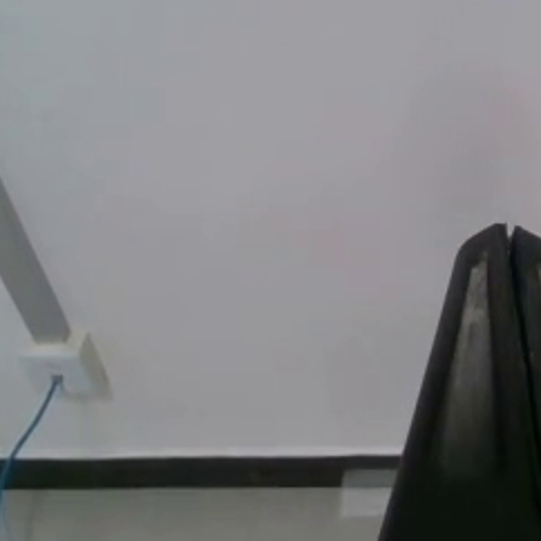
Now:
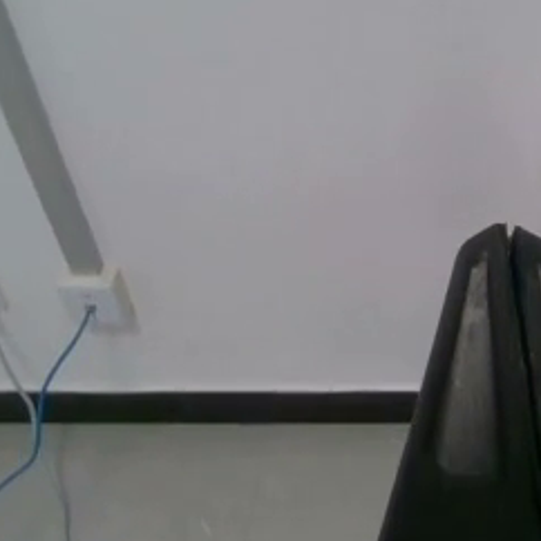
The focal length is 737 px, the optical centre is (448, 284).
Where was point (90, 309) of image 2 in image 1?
[56, 379]
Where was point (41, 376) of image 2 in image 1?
[7, 446]
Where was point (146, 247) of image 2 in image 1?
[115, 311]
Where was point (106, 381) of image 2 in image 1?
[78, 446]
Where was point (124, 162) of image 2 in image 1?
[86, 223]
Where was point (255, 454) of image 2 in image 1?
[242, 525]
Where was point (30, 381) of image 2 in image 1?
out of view
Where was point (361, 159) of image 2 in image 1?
[353, 220]
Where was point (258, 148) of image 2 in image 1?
[237, 208]
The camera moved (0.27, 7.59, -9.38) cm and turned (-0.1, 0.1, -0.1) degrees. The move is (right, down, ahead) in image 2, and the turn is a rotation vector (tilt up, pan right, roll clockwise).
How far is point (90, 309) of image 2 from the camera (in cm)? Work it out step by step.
Same point in image 1: (56, 379)
Lens distortion: small
Corrected for the turn = (56, 379) rotated by (0.1, -0.1, 0.1) degrees = (54, 377)
Parallax in y = 377 − 309 = 68 px
Pixels from centre = 377 − 284 = 93 px
Depth = (focal length × move down − pixels from centre × move ahead) ÷ parallax = (737 × 7.59 − 93 × (-9.38)) ÷ 68 = (5593.83 − (-872.34)) ÷ 68 = 6466.17 ÷ 68 = 95.1 cm
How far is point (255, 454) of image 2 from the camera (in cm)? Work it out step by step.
Same point in image 1: (242, 525)
Lens distortion: small
Corrected for the turn = (242, 525) rotated by (0.1, -0.1, 0.1) degrees = (240, 523)
Parallax in y = 523 − 454 = 69 px
Pixels from centre = 523 − 284 = 239 px
Depth = (focal length × move down − pixels from centre × move ahead) ÷ parallax = (737 × 7.59 − 239 × (-9.38)) ÷ 69 = (5593.83 − (-2241.82)) ÷ 69 = 7835.65 ÷ 69 = 113.6 cm
